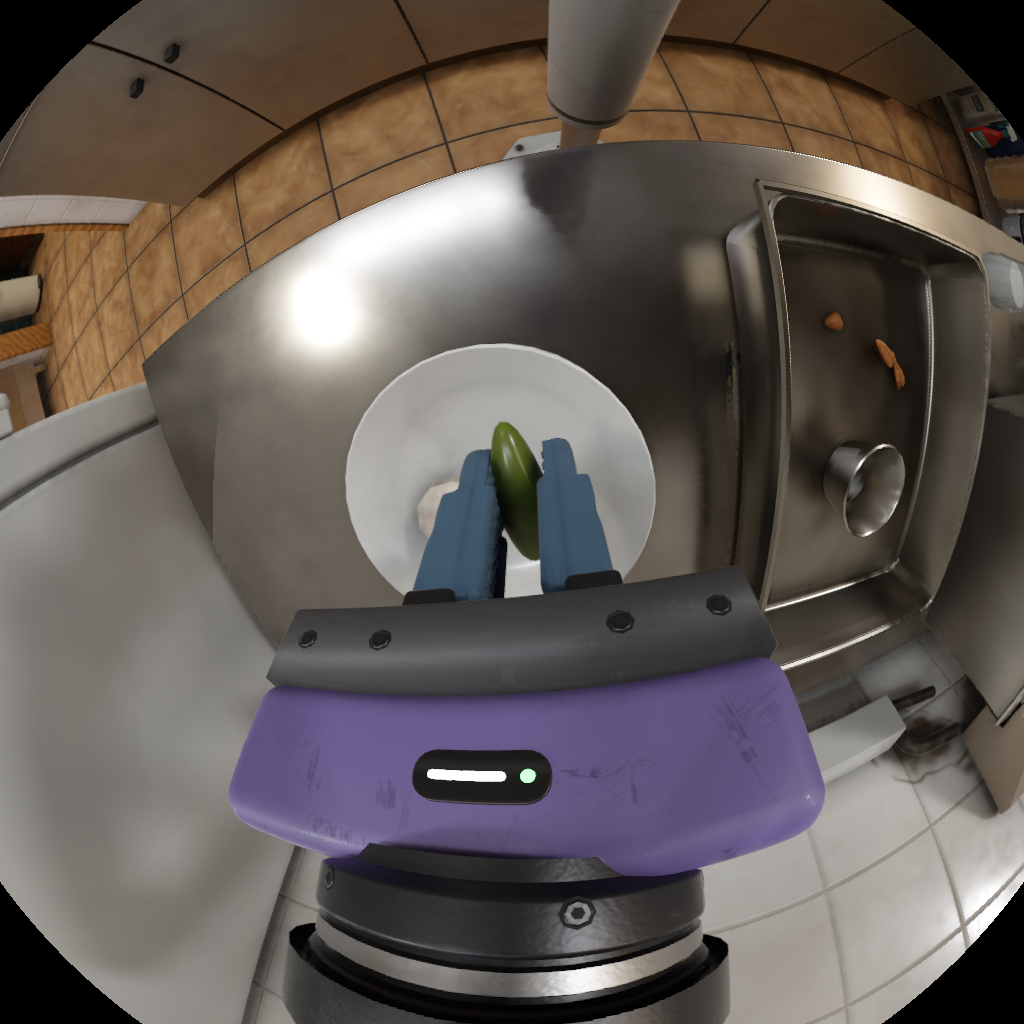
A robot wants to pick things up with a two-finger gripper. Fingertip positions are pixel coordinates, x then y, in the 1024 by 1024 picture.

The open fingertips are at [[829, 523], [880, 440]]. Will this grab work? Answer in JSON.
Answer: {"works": true}

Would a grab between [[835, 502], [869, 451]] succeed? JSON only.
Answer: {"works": false, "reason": "too_narrow"}

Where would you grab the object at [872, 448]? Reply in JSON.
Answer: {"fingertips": [[829, 523], [873, 430]]}

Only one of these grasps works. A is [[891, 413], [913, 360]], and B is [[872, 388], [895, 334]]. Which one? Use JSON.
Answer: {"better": "B", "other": "misses"}

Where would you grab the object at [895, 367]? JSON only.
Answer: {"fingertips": [[876, 375], [892, 346]]}

